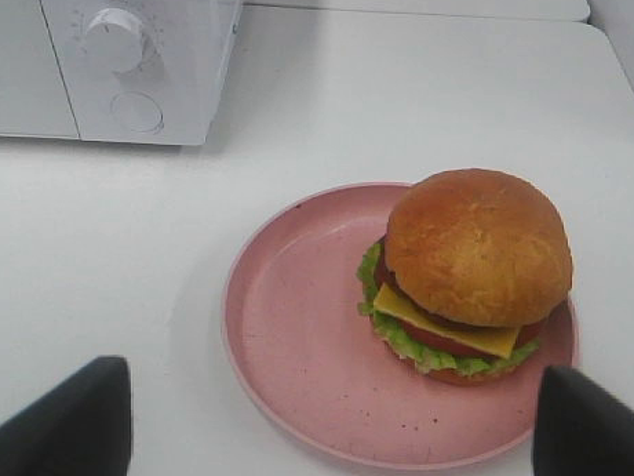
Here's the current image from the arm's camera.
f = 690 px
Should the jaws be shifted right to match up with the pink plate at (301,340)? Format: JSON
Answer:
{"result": false}
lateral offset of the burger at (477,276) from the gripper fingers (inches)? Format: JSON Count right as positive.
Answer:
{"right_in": 2.8}
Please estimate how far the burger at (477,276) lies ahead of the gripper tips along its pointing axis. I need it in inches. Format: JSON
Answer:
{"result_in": 8.1}
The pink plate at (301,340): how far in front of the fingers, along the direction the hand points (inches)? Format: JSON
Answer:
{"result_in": 9.9}
